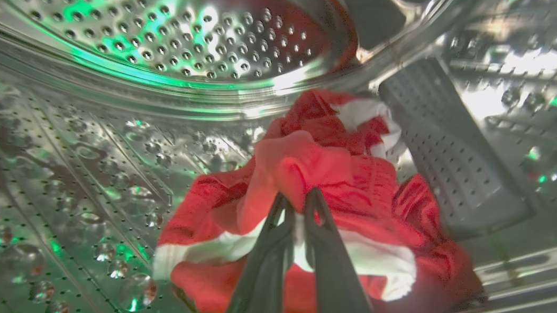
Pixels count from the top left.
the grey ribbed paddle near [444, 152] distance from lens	9.1 in
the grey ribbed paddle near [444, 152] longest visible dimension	7.2 in
